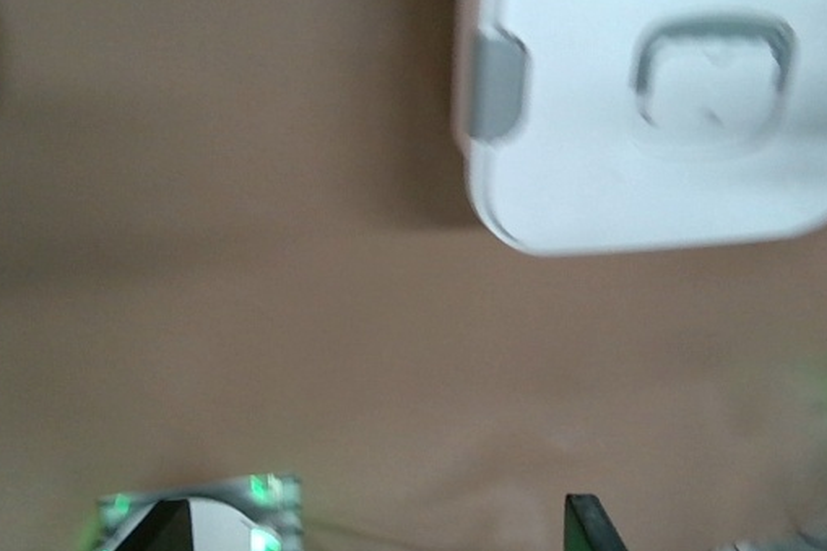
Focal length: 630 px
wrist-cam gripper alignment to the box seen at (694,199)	22 cm to the right and 9 cm up
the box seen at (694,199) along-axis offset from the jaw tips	32 cm
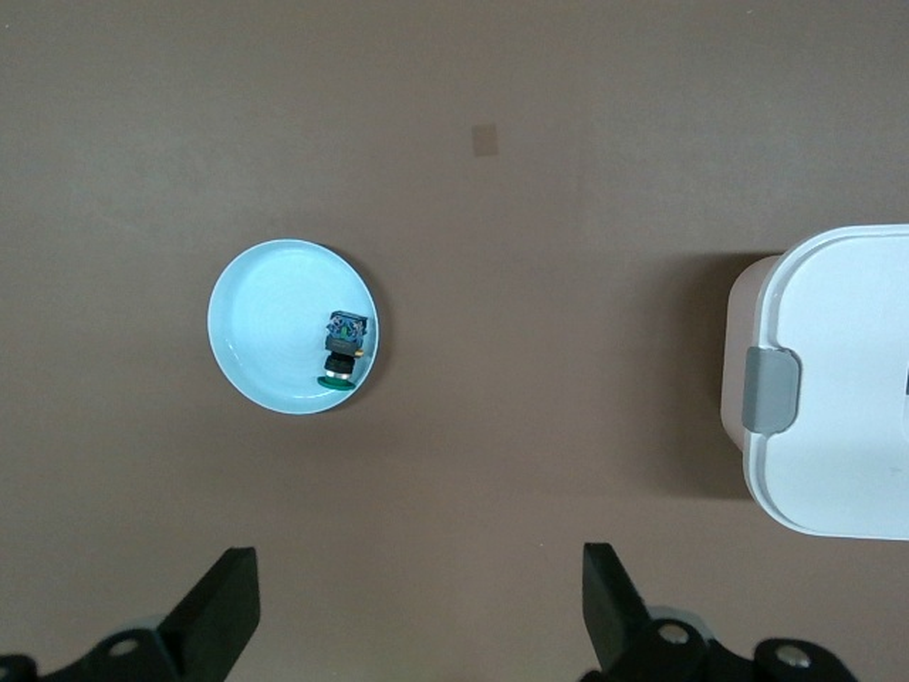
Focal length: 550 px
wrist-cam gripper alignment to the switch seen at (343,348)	11 cm to the left and 3 cm up
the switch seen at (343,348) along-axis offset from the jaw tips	40 cm
